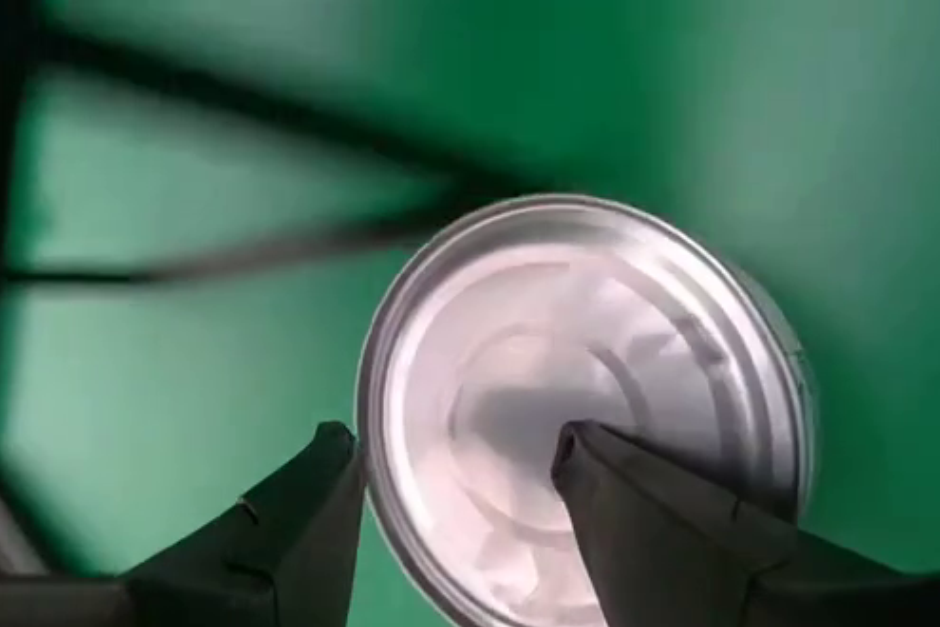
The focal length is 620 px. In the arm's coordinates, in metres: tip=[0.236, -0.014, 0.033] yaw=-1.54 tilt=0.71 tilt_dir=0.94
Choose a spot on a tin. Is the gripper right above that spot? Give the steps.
Tin: pixel (507, 390)
Going straight down, the gripper lands at: (471, 453)
Offset right in the image ~ 0.007 m
Offset up in the image ~ 0.012 m
Image right, in the arm's axes = (cos(yaw), sin(yaw)) = (cos(-1.54), sin(-1.54)) = (0.031, -1.000)
Image up, in the arm's axes = (-sin(yaw), cos(yaw)) = (1.000, 0.031)
Move = offset right * image right + offset up * image up = 0.007 * (0.031, -1.000) + 0.012 * (1.000, 0.031) = (0.012, -0.007) m
Target = tip + move = (0.236, -0.014) + (0.012, -0.007) = (0.248, -0.021) m
Distance to move = sqrt(0.012**2 + (-0.007)**2) = 0.014 m
Lined up (within 0.02 m)? 0.014 < 0.02, so yes
